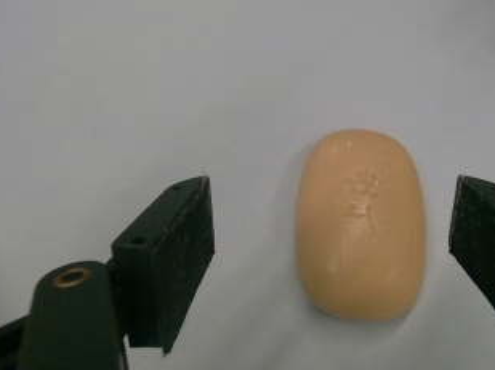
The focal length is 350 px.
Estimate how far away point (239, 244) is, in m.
0.168
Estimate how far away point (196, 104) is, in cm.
21.3
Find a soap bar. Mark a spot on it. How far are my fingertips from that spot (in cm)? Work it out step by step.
Where the fingertips would meet: pixel (324, 201), depth ~ 11.4 cm
Soap bar: pixel (359, 221), depth ~ 14.5 cm
Forward = object depth - fingertip depth = 14.5 - 11.4 = 3.1 cm
Right of the fingertips ~ 1.7 cm
Down from the fingertips ~ 1.1 cm
Distance = sqrt(forward**2 + right**2 + down**2) = sqrt(3.1**2 + 1.7**2 + 1.1**2) = 3.7 cm
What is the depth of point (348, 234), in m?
0.143
